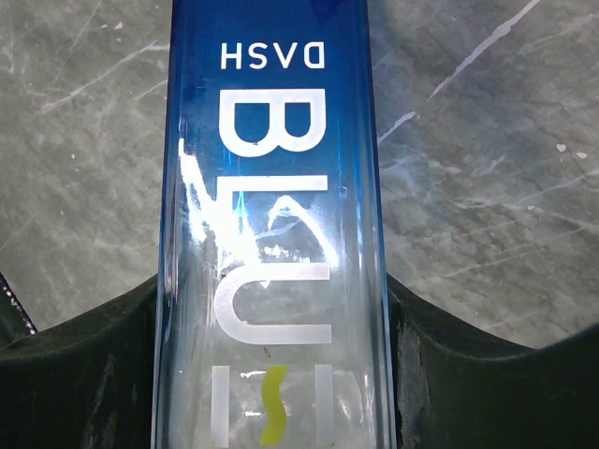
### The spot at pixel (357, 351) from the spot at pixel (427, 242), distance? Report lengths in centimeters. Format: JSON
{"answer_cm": 15.3}

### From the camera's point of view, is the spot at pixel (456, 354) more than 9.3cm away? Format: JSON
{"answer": false}

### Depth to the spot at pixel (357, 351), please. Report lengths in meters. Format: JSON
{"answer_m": 0.098}

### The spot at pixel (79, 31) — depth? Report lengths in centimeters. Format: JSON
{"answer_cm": 30.3}

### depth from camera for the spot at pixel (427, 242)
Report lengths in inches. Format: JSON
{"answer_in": 9.4}

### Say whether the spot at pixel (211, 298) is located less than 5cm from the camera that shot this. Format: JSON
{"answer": false}

